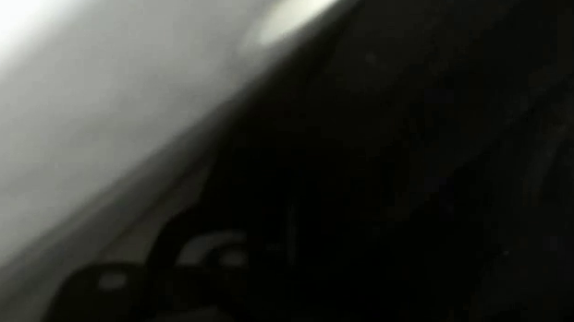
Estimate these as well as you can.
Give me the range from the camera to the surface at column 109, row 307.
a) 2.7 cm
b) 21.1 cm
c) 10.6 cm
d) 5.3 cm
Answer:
c)
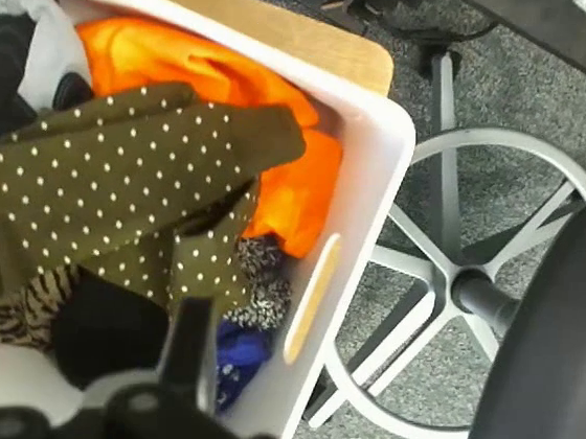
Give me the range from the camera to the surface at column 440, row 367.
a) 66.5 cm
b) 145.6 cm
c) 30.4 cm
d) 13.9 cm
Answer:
b)
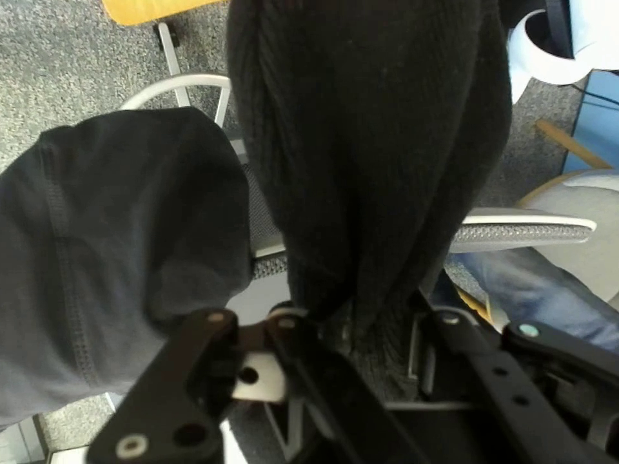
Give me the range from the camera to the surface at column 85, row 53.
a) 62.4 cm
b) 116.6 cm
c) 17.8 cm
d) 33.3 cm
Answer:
b)
